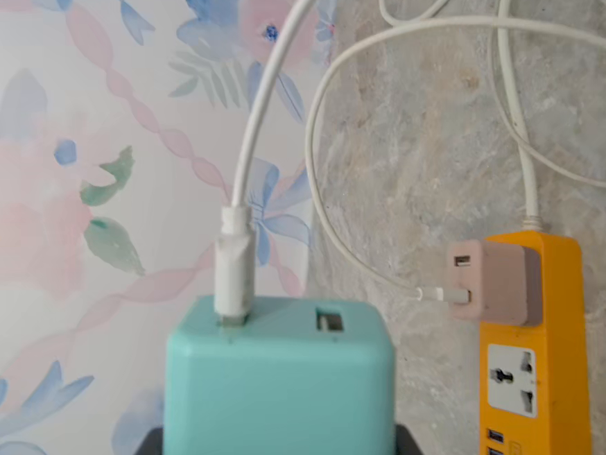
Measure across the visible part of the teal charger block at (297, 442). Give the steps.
True size: about 4.1 cm
Edges: (163, 442), (394, 442)
Size in the image = 394 - 163 = 231 px
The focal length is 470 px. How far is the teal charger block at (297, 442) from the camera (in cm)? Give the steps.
Depth = focal length * true size / size in the image = 470 * 4.1 / 231 = 8.3 cm
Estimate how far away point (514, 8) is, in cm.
36.0
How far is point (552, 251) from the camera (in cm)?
27.0
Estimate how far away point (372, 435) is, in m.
0.080
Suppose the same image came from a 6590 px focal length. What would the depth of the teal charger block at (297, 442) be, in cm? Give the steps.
Depth = focal length * true size / size in the image = 6590 * 4.1 / 231 = 117.0 cm
